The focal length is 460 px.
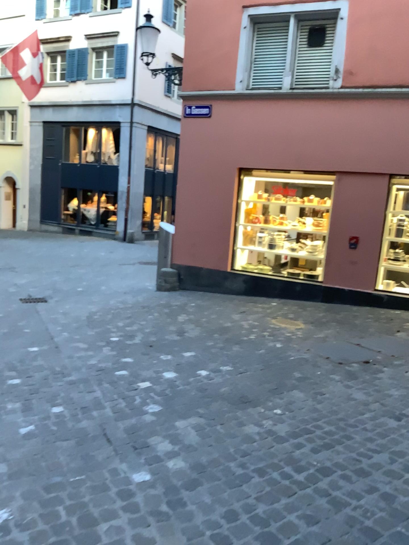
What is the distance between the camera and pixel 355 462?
2.51m

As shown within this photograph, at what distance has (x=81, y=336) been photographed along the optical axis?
498 cm

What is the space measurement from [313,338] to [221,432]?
2.34 metres

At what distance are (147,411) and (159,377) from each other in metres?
0.66

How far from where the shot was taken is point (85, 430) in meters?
2.81

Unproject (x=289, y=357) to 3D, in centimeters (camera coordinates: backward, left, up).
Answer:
(-431, -81, -86)

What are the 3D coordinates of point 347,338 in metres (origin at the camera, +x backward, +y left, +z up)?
(-4.87, -1.53, -0.77)

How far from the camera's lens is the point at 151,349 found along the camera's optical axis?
15.1ft

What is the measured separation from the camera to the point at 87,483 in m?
2.22

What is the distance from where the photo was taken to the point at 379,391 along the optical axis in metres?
3.52

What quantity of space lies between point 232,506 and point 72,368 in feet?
7.43

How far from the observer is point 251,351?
4.53 metres

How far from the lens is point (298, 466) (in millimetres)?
2445

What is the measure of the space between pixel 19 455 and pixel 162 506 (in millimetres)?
901

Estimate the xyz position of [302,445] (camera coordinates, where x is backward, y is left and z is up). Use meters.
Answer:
(-2.69, -0.58, -1.05)

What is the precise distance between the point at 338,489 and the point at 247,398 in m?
1.21

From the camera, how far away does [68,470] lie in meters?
2.33
